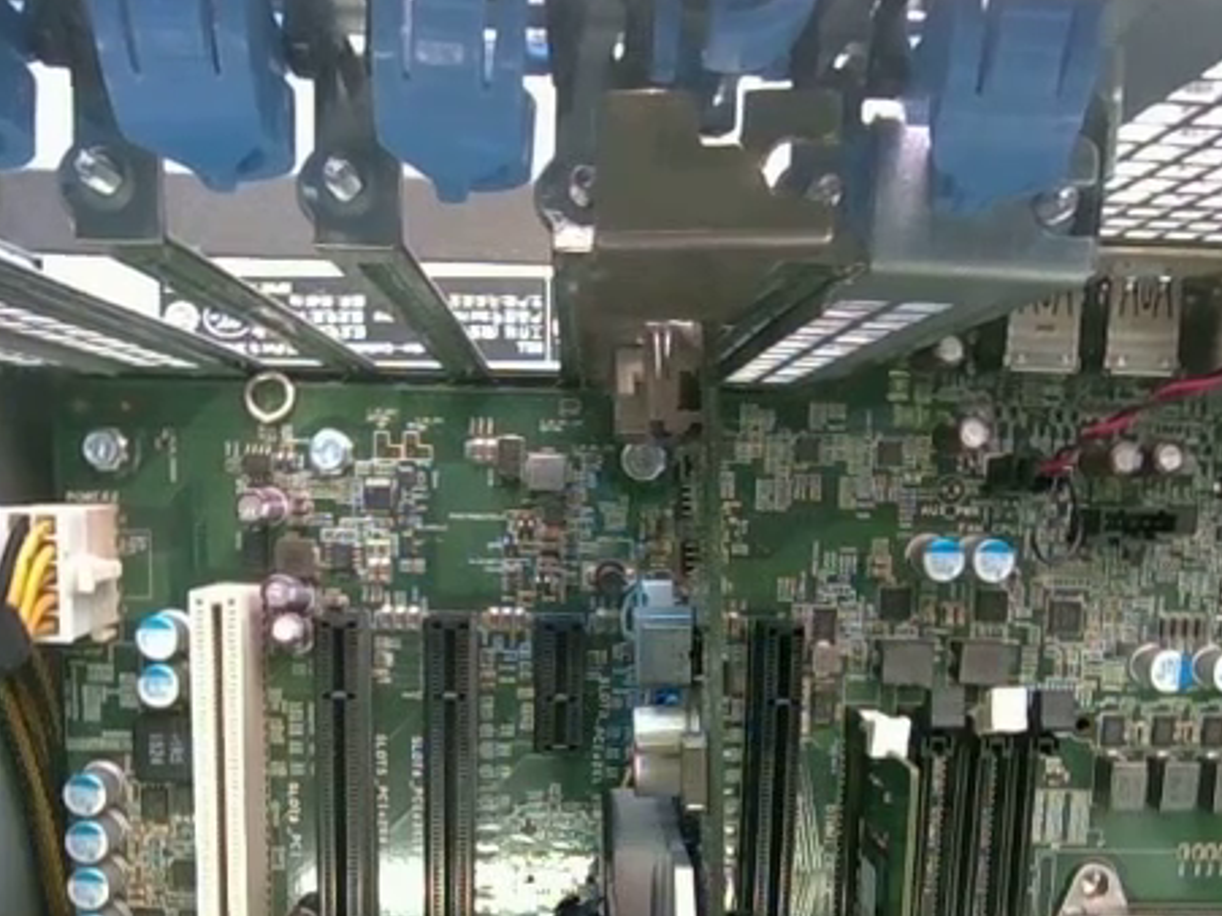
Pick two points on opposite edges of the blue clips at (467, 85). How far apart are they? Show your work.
Physical size ≈ 1.1 cm
Edges: (375, 87), (521, 84)
Size in pixels = √((521 - 375)² + (87 - 84)²) = 146 px
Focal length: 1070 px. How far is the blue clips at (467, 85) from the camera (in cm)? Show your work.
Distance from the camera = focal length · physical size / size in pixels = 1070 · 1.1 / 146 = 8.1 cm
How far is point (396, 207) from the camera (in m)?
0.09
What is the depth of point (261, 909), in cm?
20.3
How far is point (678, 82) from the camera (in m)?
0.09
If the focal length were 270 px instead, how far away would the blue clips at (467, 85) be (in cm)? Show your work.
Distance from the camera = focal length · physical size / size in pixels = 270 · 1.1 / 146 = 2.0 cm
